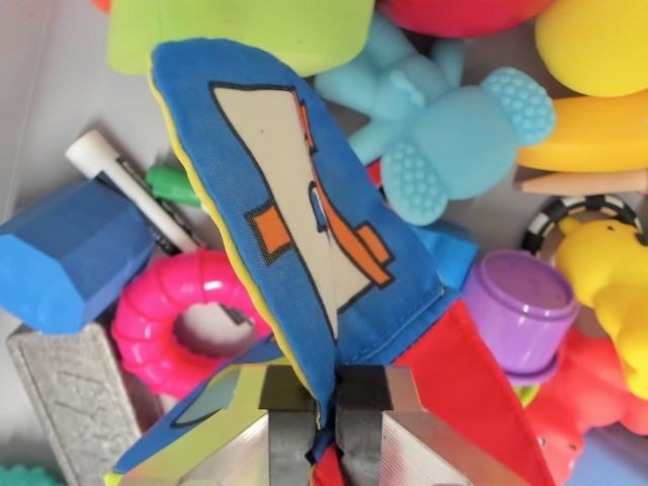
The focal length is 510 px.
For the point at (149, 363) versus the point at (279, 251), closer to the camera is the point at (279, 251).
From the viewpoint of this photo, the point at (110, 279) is 222mm away.
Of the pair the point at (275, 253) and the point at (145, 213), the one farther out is the point at (145, 213).
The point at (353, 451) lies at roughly 103mm from the camera.
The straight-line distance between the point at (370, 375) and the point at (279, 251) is 35mm.
